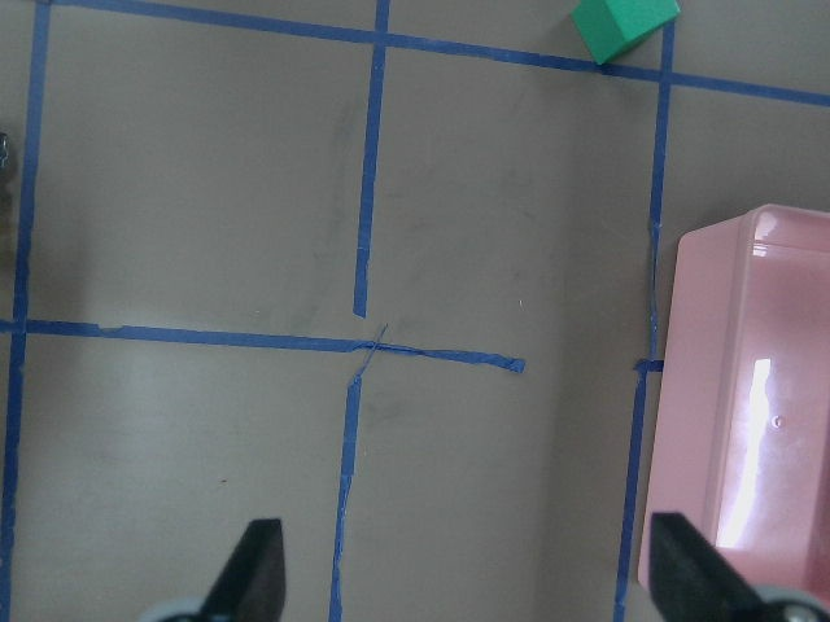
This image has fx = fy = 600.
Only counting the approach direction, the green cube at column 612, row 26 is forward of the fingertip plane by 312 mm.
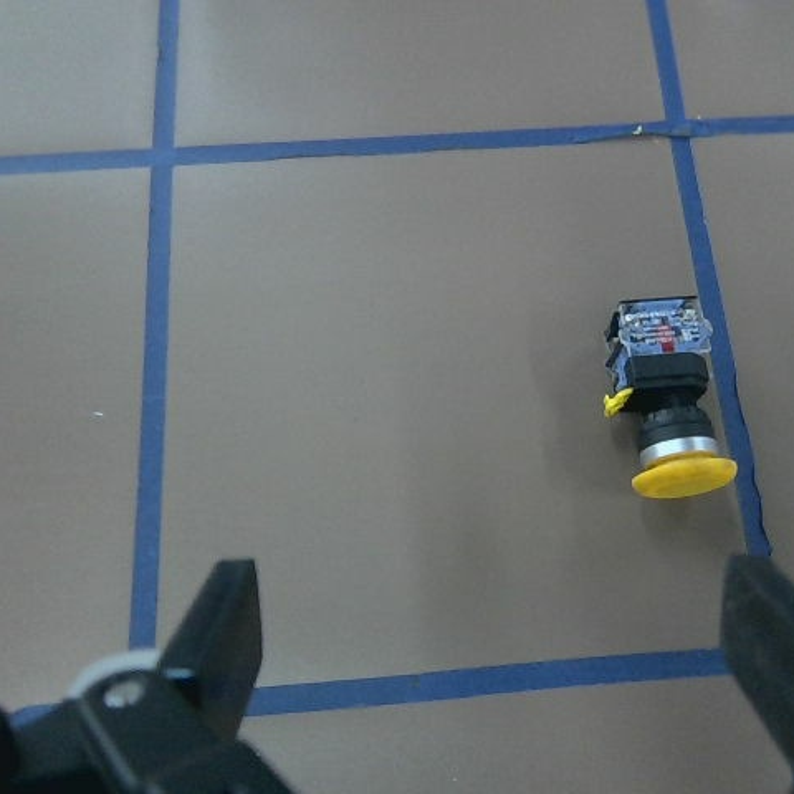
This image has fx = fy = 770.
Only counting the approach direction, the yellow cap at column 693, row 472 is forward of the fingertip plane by 127 mm.
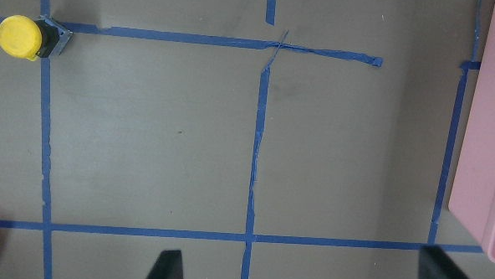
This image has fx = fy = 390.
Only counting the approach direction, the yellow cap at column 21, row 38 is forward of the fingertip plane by 201 mm.
